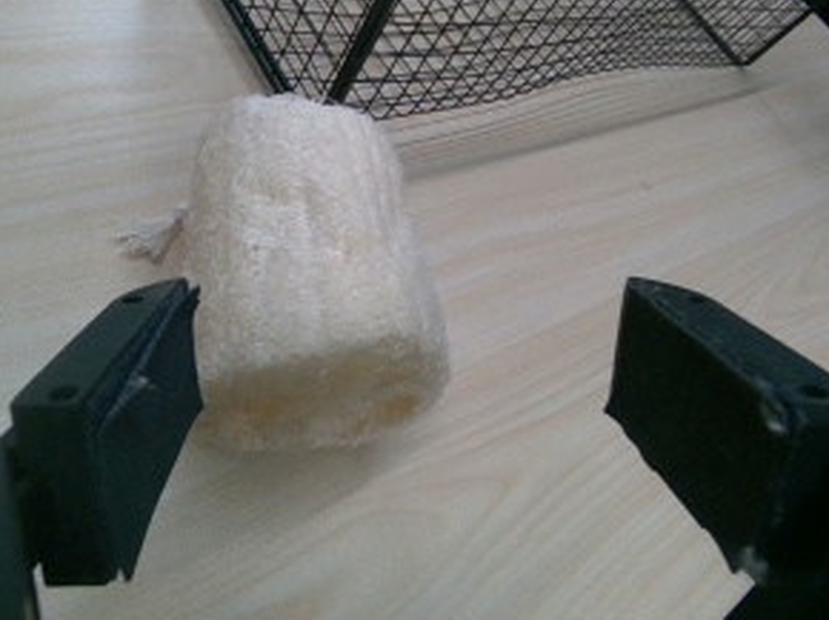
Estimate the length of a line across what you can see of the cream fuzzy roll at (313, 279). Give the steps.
Actual span ≈ 9.0 cm
Edge pixels: (301, 97), (325, 444)
Apparent span = √((325 - 301)² + (444 - 97)²) = 348 px
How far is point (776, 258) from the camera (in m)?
0.32
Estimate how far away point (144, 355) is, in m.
0.08
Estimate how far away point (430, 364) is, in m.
0.14
